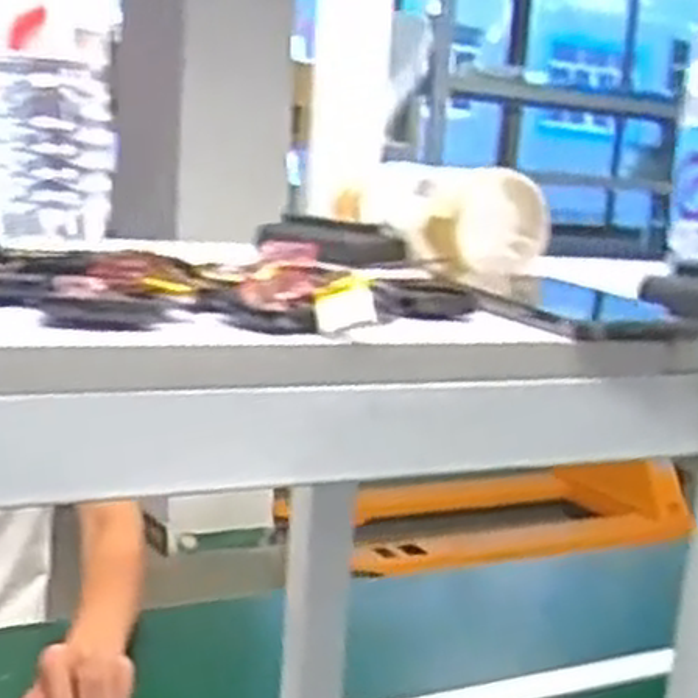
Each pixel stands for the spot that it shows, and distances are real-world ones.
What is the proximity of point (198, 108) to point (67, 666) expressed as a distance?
1.962m

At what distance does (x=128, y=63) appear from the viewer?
9.281 ft

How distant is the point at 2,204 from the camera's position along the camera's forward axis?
0.661 meters

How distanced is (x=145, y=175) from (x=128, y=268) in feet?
7.714

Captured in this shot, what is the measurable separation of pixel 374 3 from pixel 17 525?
730 millimetres

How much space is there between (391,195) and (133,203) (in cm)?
213.3

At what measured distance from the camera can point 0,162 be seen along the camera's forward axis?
0.660m

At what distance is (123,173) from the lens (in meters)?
2.856

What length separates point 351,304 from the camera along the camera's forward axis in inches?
16.97

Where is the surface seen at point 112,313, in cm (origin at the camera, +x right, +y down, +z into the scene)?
(-8.5, -1.2, 41.8)

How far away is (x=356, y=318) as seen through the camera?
1.416 ft

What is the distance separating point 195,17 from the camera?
8.694 feet

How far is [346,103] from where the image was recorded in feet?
2.779

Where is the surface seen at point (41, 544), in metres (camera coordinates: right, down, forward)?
(-0.351, 0.225, 1.293)

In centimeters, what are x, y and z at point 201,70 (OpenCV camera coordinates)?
(-32.8, -61.8, 265.4)

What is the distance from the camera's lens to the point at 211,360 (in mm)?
461
